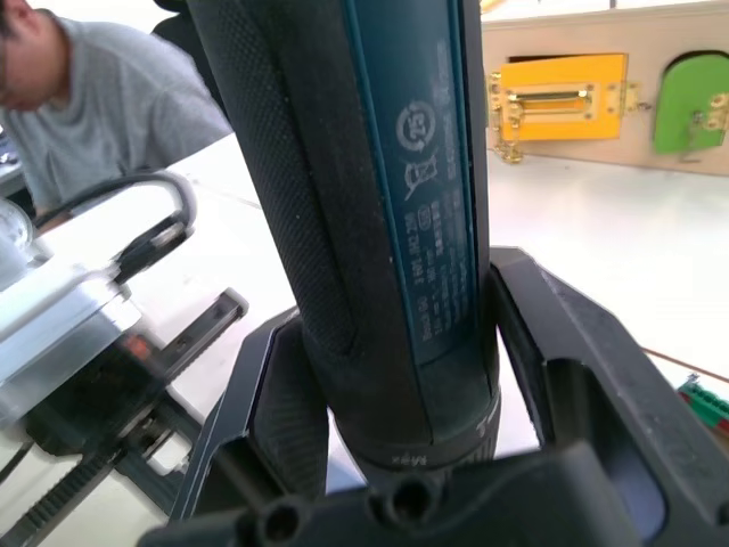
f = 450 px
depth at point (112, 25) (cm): 77.5
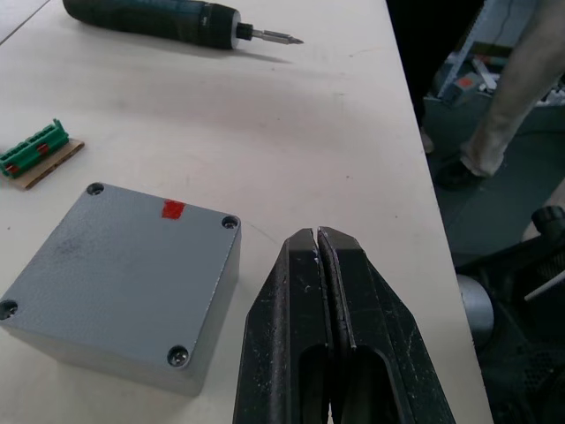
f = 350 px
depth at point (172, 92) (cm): 30.4
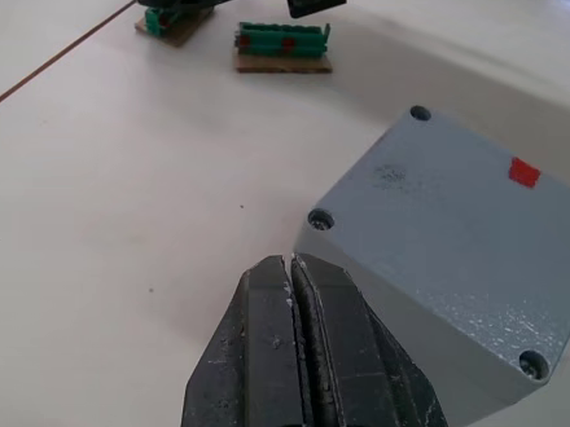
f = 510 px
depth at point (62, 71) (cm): 25.8
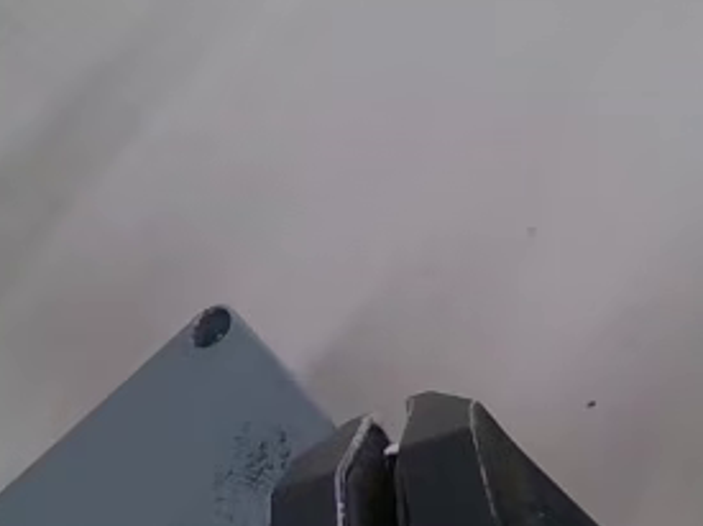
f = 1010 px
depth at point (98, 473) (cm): 13.8
